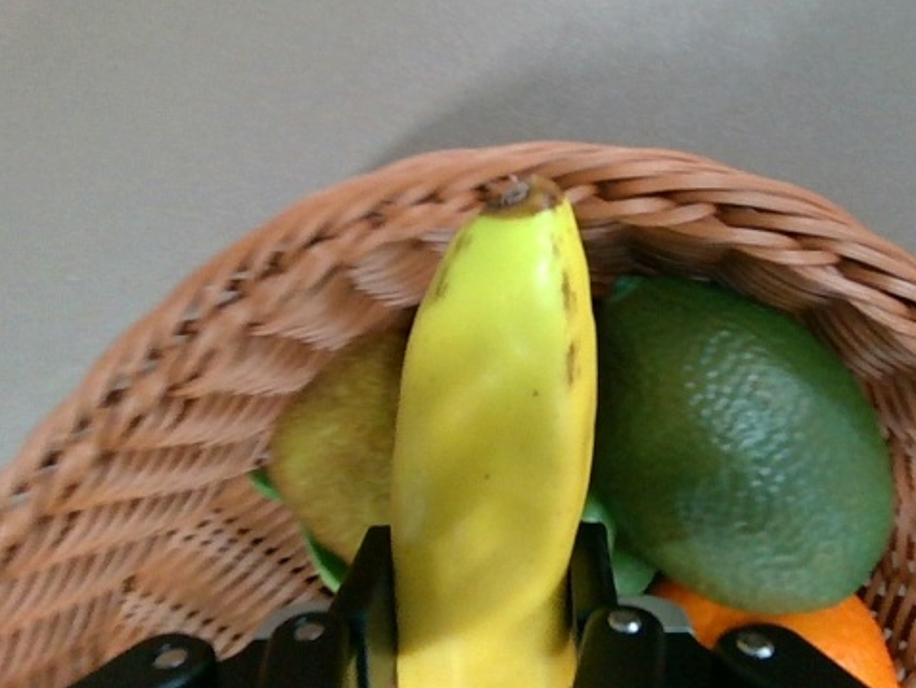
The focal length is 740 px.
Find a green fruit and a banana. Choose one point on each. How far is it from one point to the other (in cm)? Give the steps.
Green fruit: at (744, 460), depth ≈ 15.3 cm
Banana: at (493, 451), depth ≈ 12.8 cm
Gap in the image plane ≈ 5.1 cm
Depth gap = 15.3 - 12.8 = 2.5 cm
Distance = √(gap in the image plane² + depth gap²) = √(5.1² + 2.5²) = 5.7 cm
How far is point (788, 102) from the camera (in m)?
0.205
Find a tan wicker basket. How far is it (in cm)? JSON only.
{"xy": [121, 529], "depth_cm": 19.7}
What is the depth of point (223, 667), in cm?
11.3
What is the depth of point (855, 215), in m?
0.211
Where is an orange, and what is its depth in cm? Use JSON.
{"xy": [846, 633], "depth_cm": 17.7}
